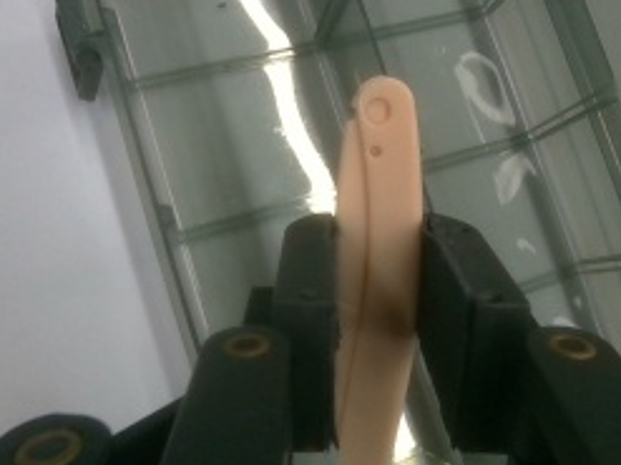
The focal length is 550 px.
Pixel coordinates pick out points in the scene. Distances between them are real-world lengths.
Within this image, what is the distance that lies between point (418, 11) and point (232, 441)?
0.170m

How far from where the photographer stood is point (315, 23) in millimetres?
176

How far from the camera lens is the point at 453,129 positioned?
18.2 cm

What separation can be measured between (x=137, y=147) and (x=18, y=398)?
7.7 cm

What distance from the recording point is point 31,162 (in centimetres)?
15.9

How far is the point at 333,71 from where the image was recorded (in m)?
0.175

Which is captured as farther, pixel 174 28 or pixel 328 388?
pixel 174 28

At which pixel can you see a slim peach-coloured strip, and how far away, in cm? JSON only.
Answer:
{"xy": [378, 285], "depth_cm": 8.7}

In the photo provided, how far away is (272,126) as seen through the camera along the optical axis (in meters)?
0.171

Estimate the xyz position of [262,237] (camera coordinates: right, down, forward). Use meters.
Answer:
(-0.014, 0.001, 0.166)

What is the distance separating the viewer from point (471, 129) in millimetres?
183

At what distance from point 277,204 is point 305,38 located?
0.183ft

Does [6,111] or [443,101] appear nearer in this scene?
[6,111]

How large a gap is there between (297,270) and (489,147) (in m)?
0.129

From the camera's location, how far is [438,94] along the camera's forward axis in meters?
0.183

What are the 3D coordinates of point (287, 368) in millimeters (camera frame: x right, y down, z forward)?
(-3, 16, 64)

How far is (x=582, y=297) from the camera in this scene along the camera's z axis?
0.181 metres

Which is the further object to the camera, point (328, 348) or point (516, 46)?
point (516, 46)
